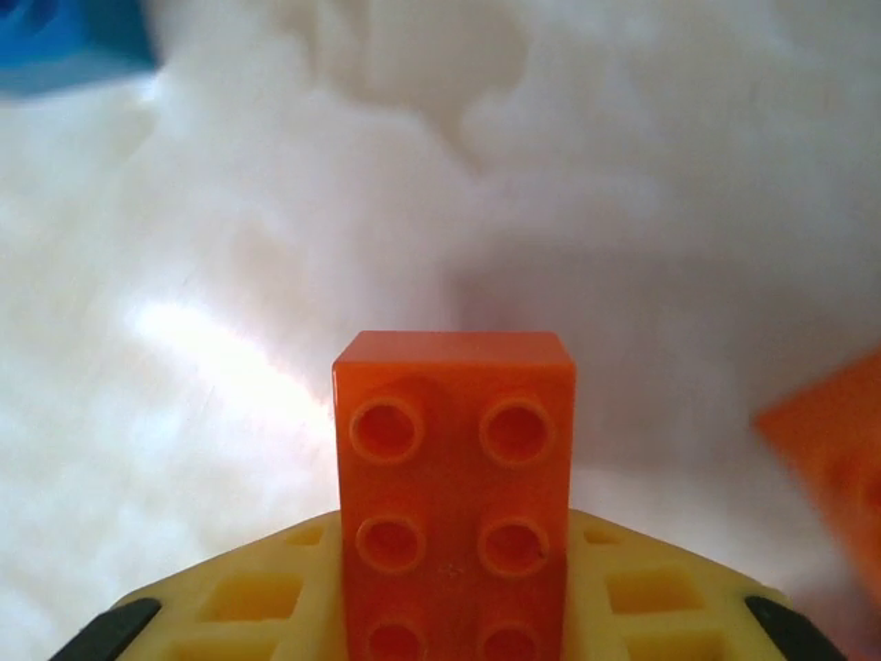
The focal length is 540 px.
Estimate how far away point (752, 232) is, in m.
0.10
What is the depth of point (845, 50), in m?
0.09
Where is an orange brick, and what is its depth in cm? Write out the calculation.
Location: (454, 420)
Edge pixels: (340, 496), (567, 496)
Size in the image = 567 − 340 = 227 px
True size ≈ 2.9 cm
Depth = focal length × true size / size in the image = 540 × 2.9 / 227 = 6.9 cm
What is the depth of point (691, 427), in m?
0.10
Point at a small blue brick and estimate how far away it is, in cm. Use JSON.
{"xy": [59, 44], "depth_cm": 8.3}
